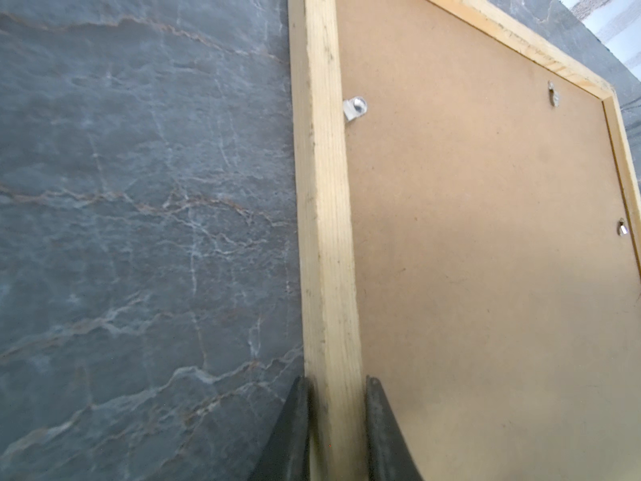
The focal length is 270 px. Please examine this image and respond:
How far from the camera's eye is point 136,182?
9.1cm

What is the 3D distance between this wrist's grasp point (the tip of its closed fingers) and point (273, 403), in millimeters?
23

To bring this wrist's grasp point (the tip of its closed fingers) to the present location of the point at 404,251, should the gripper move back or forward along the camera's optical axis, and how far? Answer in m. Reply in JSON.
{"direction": "forward", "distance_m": 0.022}

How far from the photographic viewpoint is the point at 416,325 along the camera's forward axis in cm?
11.3

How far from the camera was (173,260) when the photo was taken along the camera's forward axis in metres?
0.09

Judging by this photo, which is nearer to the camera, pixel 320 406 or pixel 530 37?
pixel 320 406

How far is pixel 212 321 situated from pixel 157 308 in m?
0.02

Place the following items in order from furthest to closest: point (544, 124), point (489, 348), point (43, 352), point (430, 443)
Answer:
point (544, 124)
point (489, 348)
point (430, 443)
point (43, 352)

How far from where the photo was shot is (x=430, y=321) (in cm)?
11.6

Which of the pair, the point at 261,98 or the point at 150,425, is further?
the point at 261,98

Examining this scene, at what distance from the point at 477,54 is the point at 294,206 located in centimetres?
16.1

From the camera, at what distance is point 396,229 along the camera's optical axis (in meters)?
0.12

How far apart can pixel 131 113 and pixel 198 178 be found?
0.03 m

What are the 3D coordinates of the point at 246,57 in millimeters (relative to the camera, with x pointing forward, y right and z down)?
(113, -30, -71)

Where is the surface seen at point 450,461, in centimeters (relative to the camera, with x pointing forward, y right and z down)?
(10.9, 5.5, 8.6)

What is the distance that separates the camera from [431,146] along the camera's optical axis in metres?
0.13

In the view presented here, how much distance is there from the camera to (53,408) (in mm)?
76

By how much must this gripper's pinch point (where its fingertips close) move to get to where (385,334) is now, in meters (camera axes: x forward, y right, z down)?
(0.012, 0.021, -0.015)

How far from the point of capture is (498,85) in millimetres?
170

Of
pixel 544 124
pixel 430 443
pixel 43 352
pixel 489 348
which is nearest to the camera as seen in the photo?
pixel 43 352

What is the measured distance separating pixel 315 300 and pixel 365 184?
0.05 meters

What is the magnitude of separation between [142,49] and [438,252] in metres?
0.14

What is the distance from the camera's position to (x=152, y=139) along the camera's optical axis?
0.310 ft

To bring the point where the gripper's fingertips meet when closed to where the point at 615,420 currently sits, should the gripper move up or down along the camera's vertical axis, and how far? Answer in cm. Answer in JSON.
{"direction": "down", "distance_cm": 6.0}

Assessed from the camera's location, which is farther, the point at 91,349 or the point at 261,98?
the point at 261,98

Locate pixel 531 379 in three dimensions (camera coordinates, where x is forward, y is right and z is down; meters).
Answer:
(0.135, 0.112, 0.069)

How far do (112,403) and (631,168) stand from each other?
1.352ft
